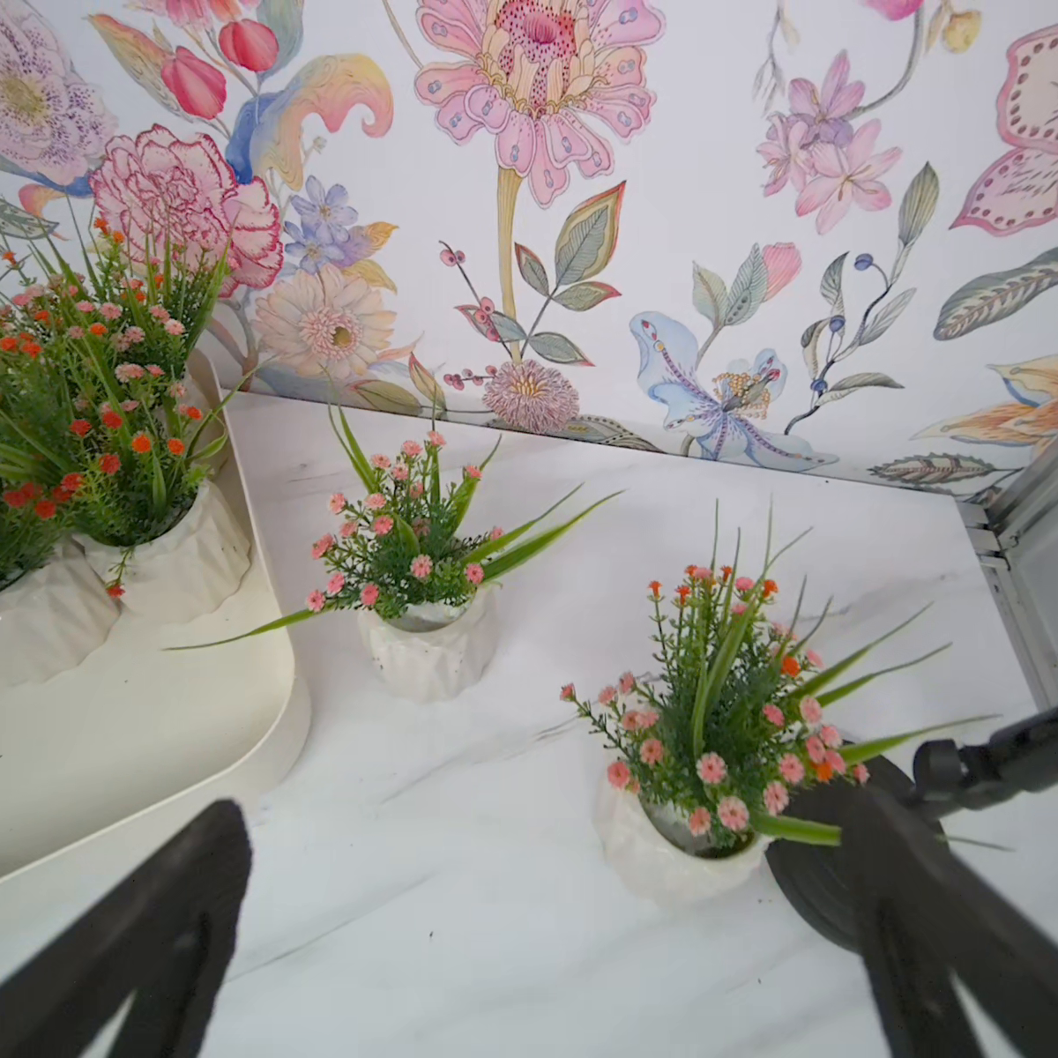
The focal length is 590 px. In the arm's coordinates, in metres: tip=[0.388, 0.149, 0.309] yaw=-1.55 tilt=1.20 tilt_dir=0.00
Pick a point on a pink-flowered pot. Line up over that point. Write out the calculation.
Pink-flowered pot: pixel (428, 642)
Where the gripper would land: (504, 1007)
Offset right in the picture ≈ -0.053 m
Offset up in the picture ≈ 0.151 m
Picture right, in the arm's axes = (cos(yaw), sin(yaw)) = (cos(-1.55), sin(-1.55)) = (0.021, -1.000)
Picture up, in the arm's axes = (-sin(yaw), cos(yaw)) = (1.000, 0.021)
Move = offset right × picture right + offset up × picture up = -0.053 × (0.021, -1.000) + 0.151 × (1.000, 0.021) = (0.150, 0.056) m
Target = tip + move = (0.388, 0.149) + (0.150, 0.056) = (0.538, 0.205) m
Length of the move = √(0.150² + 0.056²) = 0.160 m
Lined up to begin with (within 0.02 m)? 0.160 ≥ 0.02, so no
